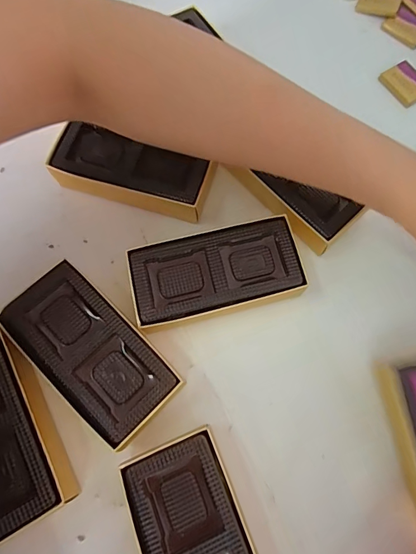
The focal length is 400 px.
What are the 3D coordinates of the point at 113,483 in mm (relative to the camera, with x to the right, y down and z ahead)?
(-58, 128, 261)

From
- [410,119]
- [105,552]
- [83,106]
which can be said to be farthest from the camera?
[410,119]

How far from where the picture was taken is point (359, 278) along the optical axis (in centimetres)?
28.4

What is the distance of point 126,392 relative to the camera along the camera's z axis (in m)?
0.251

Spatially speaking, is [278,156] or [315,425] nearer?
[278,156]

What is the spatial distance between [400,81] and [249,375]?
0.285 meters

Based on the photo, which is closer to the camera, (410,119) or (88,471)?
(88,471)

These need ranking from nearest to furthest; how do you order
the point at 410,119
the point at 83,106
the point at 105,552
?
the point at 83,106, the point at 105,552, the point at 410,119

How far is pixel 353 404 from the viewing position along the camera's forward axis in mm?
267

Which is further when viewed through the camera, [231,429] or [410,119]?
[410,119]

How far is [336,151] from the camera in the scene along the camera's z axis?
0.222m

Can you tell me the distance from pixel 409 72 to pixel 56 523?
43.6 cm

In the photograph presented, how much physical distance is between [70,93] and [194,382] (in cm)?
19.1

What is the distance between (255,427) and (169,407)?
5.9cm

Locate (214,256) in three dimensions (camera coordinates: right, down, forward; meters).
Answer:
(0.005, -0.015, 0.273)

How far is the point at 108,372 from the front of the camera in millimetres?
255

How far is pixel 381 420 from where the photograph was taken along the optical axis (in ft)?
0.852

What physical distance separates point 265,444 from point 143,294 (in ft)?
0.416

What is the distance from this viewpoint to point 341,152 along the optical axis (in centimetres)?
22.0

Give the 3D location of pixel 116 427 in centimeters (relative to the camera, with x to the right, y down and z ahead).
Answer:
(-5.2, 8.7, 24.2)

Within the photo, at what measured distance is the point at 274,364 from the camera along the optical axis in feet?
0.924

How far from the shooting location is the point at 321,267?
291 mm

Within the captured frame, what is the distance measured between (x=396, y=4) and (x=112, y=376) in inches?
16.24
